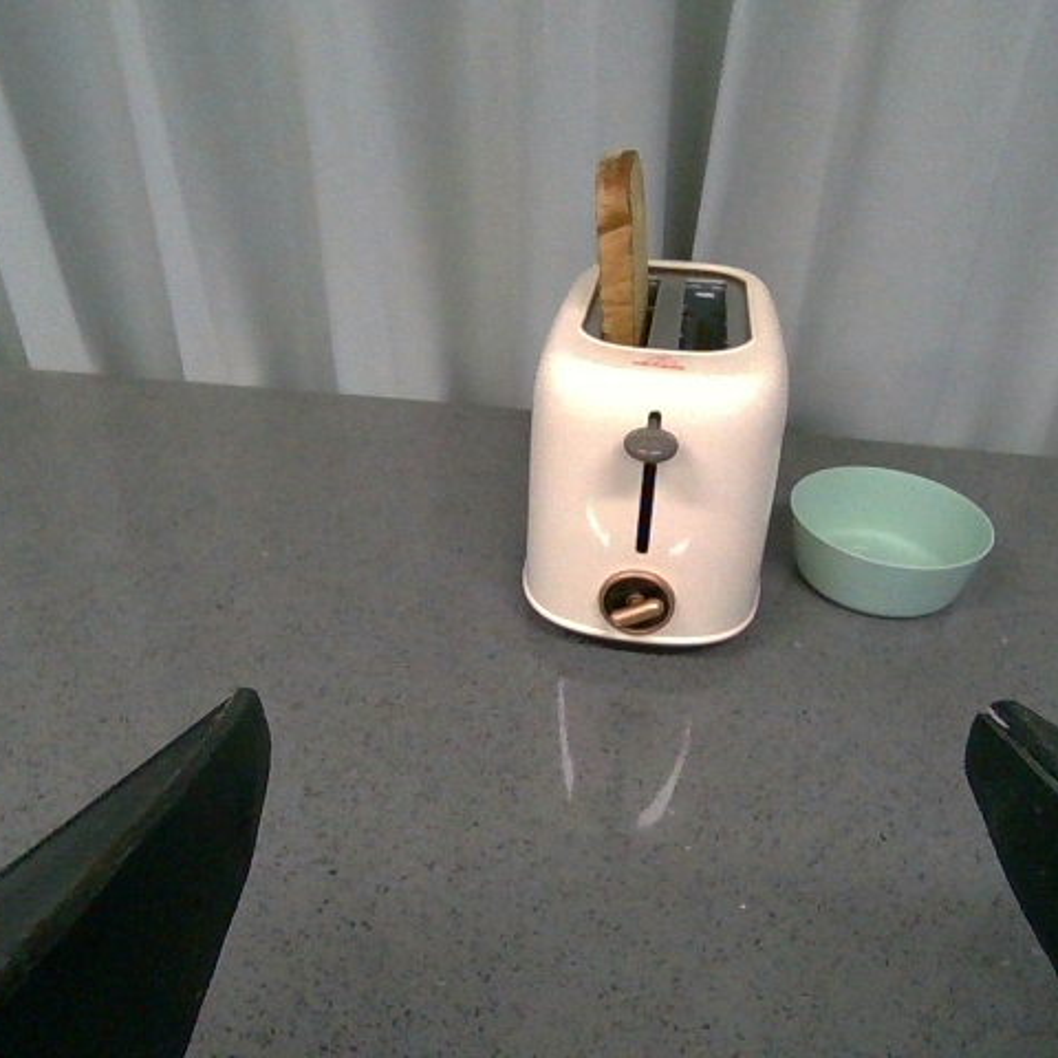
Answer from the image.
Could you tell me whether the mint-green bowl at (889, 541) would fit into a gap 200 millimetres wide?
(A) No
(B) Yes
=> B
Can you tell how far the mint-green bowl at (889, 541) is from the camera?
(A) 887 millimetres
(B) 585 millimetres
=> B
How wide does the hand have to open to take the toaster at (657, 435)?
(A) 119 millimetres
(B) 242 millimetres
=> A
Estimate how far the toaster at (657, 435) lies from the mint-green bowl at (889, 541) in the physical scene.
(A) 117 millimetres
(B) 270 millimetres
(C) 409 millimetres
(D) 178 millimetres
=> B
